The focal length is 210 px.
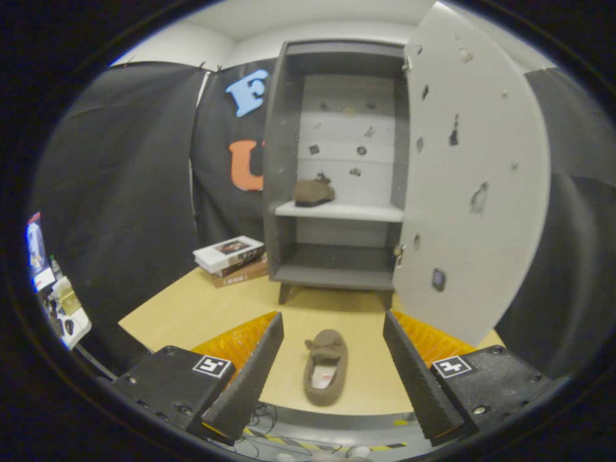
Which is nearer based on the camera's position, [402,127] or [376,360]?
[376,360]

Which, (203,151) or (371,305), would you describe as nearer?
(371,305)

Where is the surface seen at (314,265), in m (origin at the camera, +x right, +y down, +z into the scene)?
(0.020, 0.121, 0.629)

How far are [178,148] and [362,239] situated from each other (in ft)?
3.541

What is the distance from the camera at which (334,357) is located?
1.124 feet

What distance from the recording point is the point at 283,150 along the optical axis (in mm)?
553

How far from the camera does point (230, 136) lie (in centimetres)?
95.2

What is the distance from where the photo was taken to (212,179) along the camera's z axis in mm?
1014

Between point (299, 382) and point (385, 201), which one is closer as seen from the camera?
point (299, 382)

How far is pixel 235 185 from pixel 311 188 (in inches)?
25.06

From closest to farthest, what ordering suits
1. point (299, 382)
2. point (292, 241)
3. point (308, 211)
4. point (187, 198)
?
point (299, 382)
point (308, 211)
point (292, 241)
point (187, 198)

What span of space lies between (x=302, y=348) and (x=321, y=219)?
510 millimetres

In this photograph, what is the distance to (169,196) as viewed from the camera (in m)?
0.901

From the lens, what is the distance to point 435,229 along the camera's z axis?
0.985 ft

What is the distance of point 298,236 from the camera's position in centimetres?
79.8

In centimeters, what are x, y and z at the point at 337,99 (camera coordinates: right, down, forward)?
(9.1, -56.4, 61.1)

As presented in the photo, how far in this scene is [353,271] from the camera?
58.9 centimetres

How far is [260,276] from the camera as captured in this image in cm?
80.3

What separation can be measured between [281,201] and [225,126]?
30.91 inches

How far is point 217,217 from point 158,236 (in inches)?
14.54

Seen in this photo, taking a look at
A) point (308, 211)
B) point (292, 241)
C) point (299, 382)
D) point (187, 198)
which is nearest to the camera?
point (299, 382)

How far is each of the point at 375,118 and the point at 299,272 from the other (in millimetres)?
657

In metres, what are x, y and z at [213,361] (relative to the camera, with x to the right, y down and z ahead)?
(-0.045, 0.066, 0.066)
